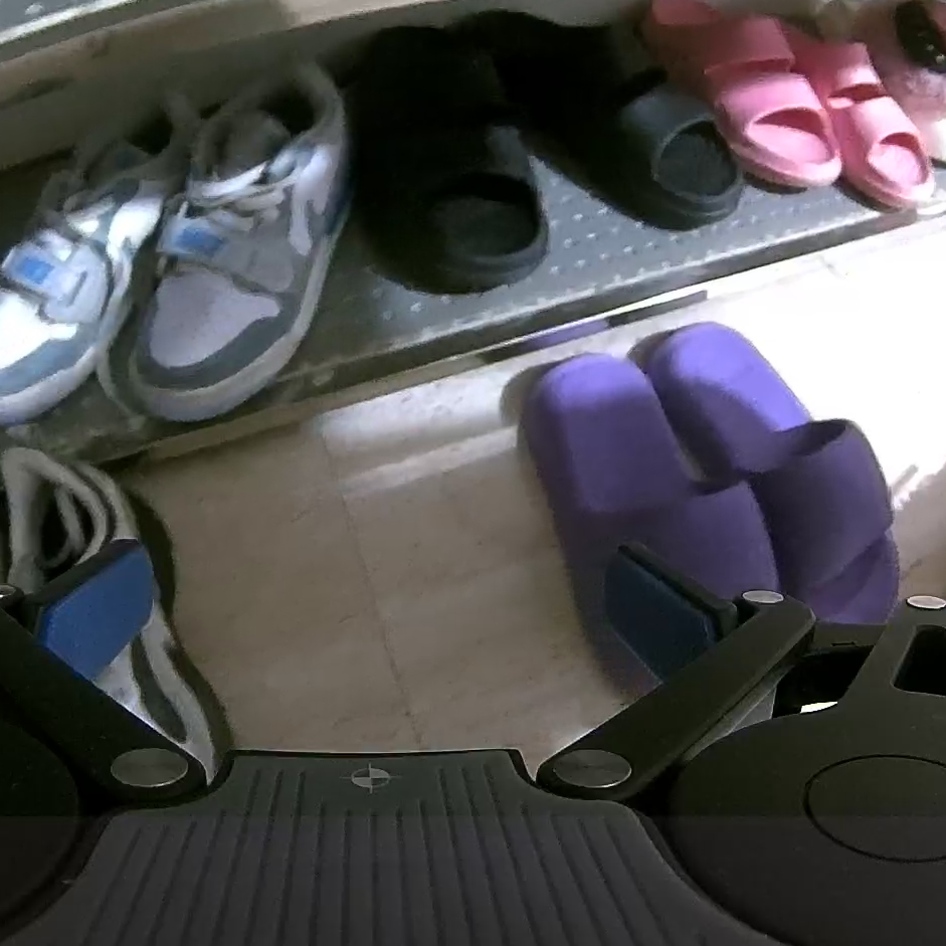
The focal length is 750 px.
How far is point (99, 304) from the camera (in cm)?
43.4
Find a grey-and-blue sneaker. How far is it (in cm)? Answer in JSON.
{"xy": [253, 225], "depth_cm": 42.2}
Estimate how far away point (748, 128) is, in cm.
51.5
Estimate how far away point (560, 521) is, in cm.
43.8
